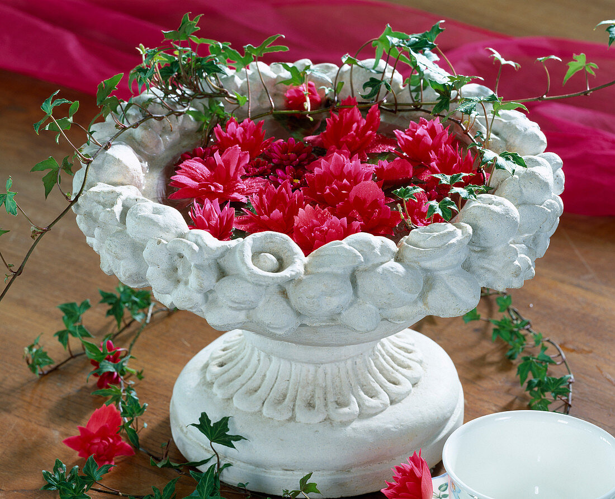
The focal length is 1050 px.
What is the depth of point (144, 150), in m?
0.76
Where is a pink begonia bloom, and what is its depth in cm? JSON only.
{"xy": [211, 177], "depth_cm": 71.4}
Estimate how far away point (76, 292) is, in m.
0.99
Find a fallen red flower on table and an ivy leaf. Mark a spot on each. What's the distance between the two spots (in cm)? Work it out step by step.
Fallen red flower on table: pixel (100, 437), depth ~ 77.6 cm
Ivy leaf: pixel (216, 431), depth ~ 73.9 cm
Gap across the image ~ 8.9 cm
Depth gap = 77.6 - 73.9 = 3.7 cm
Total distance = sqrt(gap across the image**2 + depth gap**2) = sqrt(8.9**2 + 3.7**2) = 9.6 cm
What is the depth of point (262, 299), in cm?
62.4
